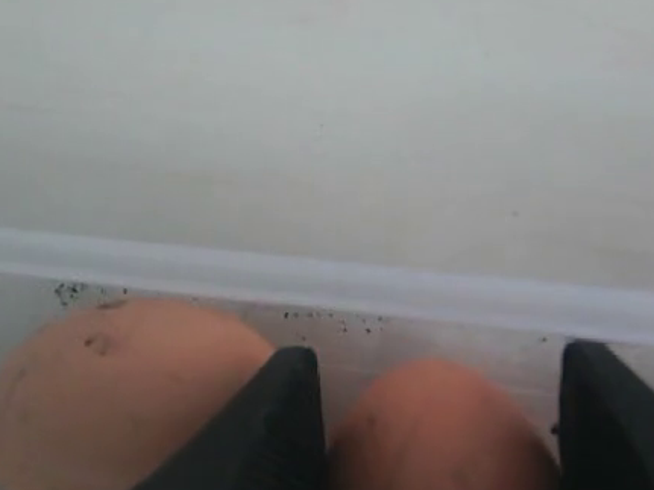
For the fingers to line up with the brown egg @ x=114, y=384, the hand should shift 53mm to the left.
